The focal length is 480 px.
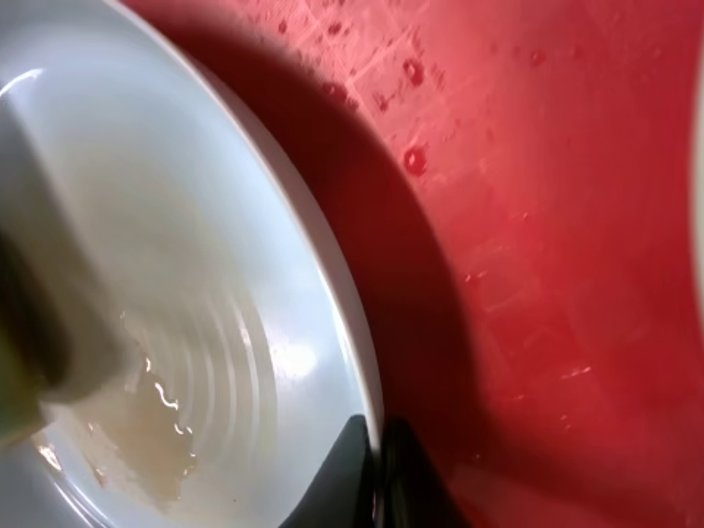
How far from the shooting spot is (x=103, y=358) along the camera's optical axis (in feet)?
0.435

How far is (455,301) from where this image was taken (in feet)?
0.285

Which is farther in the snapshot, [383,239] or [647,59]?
[383,239]

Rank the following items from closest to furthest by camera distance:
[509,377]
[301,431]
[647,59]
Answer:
[647,59] → [509,377] → [301,431]

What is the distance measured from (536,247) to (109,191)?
0.320 feet

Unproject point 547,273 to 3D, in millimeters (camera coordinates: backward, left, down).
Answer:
(-78, -33, 2)

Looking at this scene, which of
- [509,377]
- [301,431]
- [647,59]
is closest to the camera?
[647,59]

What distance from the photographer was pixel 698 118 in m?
0.063

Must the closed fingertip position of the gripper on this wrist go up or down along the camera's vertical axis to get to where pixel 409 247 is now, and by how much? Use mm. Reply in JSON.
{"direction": "up", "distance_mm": 38}

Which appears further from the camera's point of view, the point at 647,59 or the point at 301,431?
the point at 301,431

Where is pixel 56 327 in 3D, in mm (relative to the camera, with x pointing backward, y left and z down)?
(-138, 83, 18)

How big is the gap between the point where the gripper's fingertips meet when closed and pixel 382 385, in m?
0.010

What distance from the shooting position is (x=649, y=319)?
7.2 centimetres

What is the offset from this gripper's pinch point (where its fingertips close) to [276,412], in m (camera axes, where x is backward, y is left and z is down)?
(-0.013, 0.022, -0.001)

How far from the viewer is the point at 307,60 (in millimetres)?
90

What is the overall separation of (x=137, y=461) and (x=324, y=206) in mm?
96

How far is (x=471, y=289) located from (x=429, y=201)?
0.058ft

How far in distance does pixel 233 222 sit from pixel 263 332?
0.080ft

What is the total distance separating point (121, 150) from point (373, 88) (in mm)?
62

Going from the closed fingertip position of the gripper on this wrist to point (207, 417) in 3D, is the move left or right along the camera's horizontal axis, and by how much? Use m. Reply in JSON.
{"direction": "left", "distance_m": 0.041}

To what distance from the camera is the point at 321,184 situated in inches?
3.73

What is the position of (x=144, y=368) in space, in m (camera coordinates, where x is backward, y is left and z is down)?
(-0.126, 0.054, 0.027)

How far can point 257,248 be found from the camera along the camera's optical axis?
0.326 ft

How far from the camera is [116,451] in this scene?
0.140 metres

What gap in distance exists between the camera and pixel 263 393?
10.8cm

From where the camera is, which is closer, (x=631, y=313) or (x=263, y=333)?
(x=631, y=313)

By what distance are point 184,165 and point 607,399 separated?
9.4 centimetres
